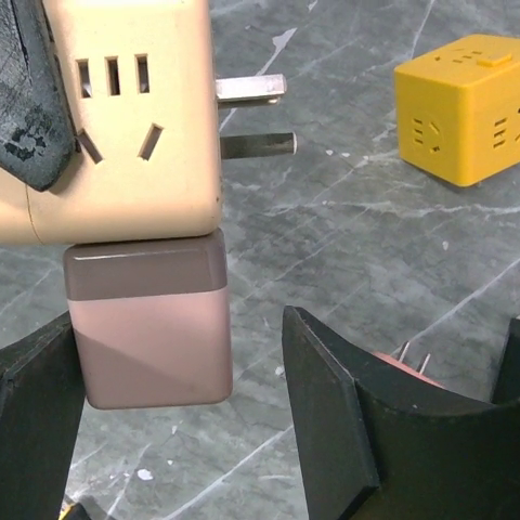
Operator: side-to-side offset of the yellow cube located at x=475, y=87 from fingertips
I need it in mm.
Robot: 137 millimeters to the right
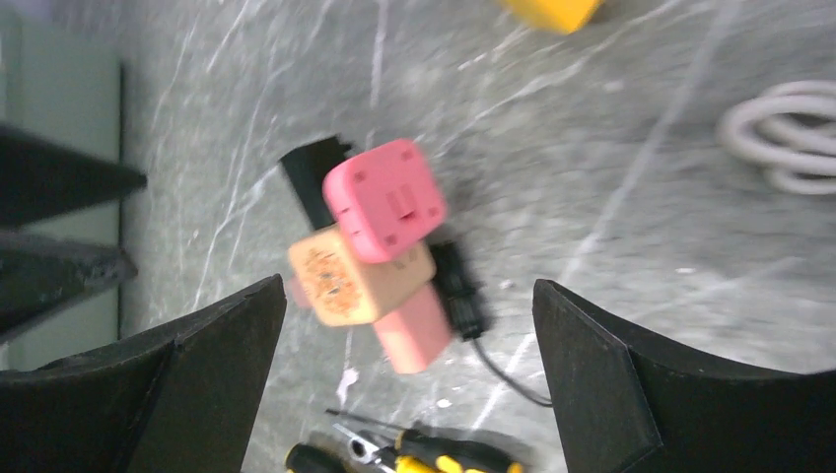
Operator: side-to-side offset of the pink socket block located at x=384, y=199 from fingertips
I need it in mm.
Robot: 16 millimeters to the left
